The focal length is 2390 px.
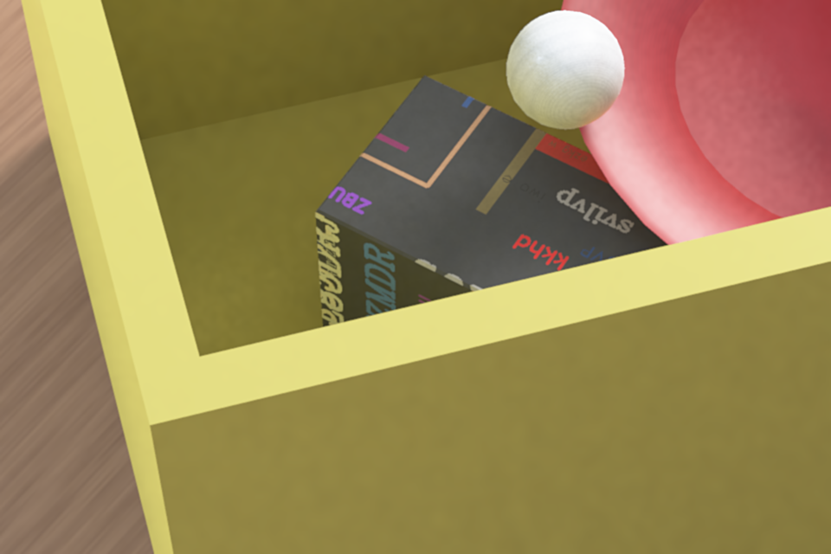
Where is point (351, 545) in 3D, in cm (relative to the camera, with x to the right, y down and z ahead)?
(-1.5, 6.2, 54.9)

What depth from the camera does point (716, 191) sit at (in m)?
0.687

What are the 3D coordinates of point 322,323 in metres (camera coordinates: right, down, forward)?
(-0.030, 0.015, 0.760)

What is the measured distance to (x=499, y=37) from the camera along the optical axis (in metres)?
0.812

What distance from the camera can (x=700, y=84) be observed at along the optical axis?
0.710m

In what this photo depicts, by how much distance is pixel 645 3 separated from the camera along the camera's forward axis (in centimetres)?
71.4

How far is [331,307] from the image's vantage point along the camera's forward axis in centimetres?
72.9

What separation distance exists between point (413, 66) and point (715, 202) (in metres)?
0.163

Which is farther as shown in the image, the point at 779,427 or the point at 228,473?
the point at 779,427

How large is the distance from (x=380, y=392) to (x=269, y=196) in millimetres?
297

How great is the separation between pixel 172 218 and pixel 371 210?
114 mm

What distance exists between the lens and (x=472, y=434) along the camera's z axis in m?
0.523

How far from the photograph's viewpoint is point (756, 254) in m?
0.508

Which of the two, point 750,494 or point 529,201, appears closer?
point 750,494

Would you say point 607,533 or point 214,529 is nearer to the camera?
point 214,529

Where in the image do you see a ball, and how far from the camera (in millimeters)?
[565, 69], 654 millimeters

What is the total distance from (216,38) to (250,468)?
0.290 m

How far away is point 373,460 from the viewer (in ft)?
1.708
